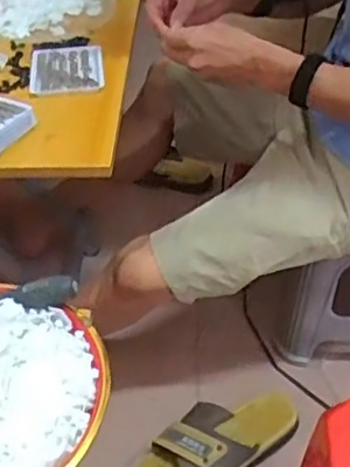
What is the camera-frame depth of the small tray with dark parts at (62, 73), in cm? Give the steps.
Edges: (29, 73), (103, 67)
Real size across the view ≈ 10.4 cm
Size in the image = √((103 - 29)² + (73 - 67)²) = 74 px
Focal length ≈ 660 px
Depth = focal length · real size / size in the image = 660 · 10.4 / 74 = 92.8 cm
